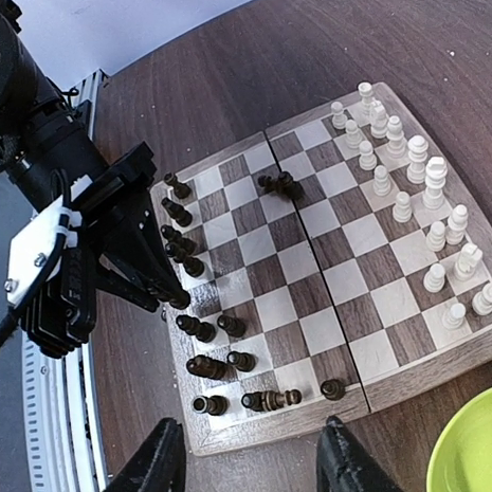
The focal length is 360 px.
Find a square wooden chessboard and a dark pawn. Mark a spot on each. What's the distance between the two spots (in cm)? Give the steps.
Square wooden chessboard: at (321, 273), depth ≈ 27.9 cm
Dark pawn: at (232, 326), depth ≈ 27.5 cm
Difference across the image ≈ 8.1 cm
Depth difference = 27.9 − 27.5 = 0.4 cm
Total distance = √(difference across the image² + depth difference²) = √(8.1² + 0.4²) = 8.1 cm
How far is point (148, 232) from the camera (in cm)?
24.3
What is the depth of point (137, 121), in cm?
52.1
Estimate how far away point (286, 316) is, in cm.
27.4
